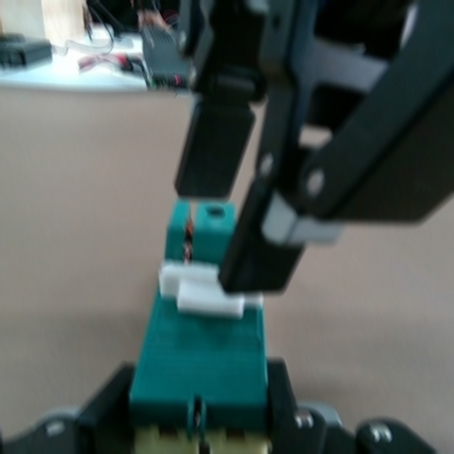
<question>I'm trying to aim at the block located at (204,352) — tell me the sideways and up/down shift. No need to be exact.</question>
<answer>0 cm right and 2 cm up</answer>
